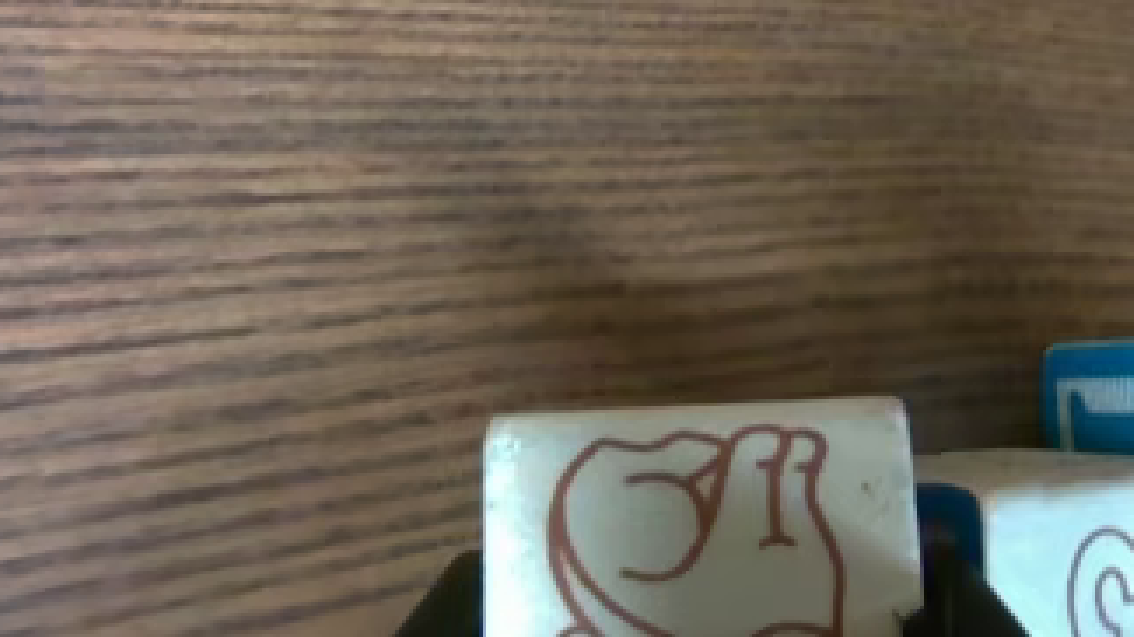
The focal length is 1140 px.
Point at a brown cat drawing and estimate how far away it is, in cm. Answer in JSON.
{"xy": [691, 540], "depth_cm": 8.0}
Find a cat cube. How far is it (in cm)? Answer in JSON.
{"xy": [1086, 530], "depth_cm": 10.1}
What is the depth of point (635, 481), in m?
0.080
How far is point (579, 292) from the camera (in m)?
0.114
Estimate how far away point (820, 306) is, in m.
0.127
